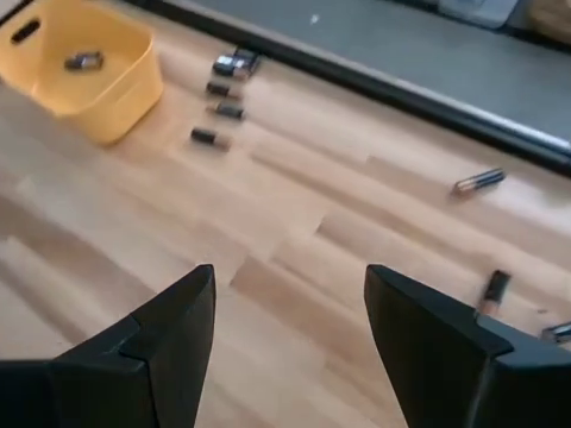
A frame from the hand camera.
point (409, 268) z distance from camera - 15.0in.
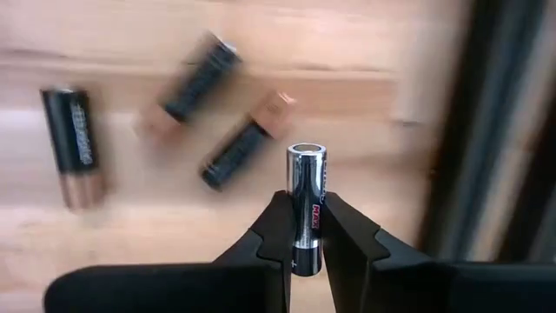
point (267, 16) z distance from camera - 4.6in.
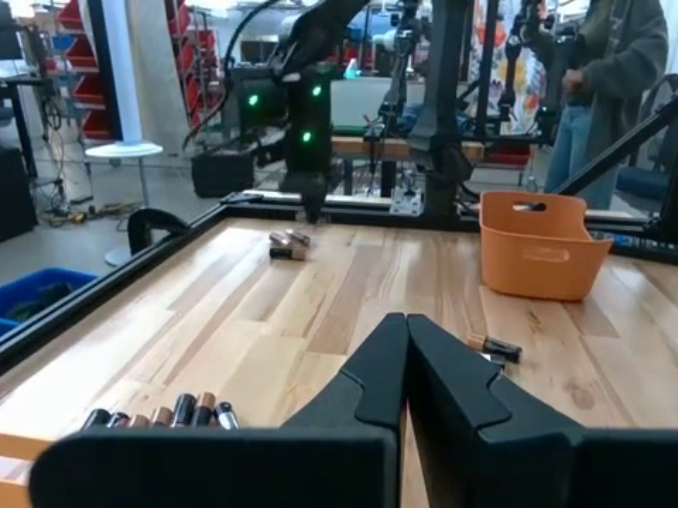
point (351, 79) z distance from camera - 85.9in.
